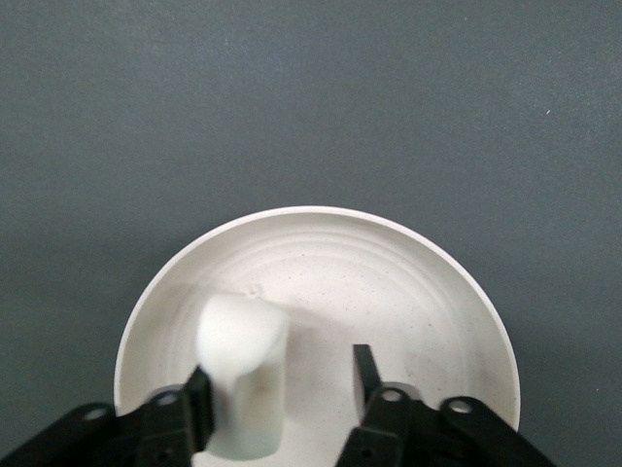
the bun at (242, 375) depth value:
5.2 inches
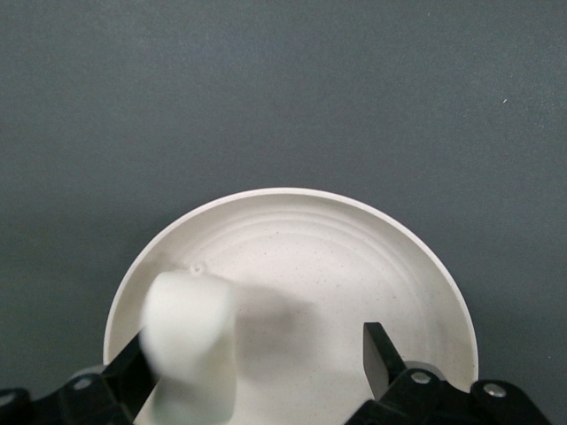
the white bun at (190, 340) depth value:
5.4 inches
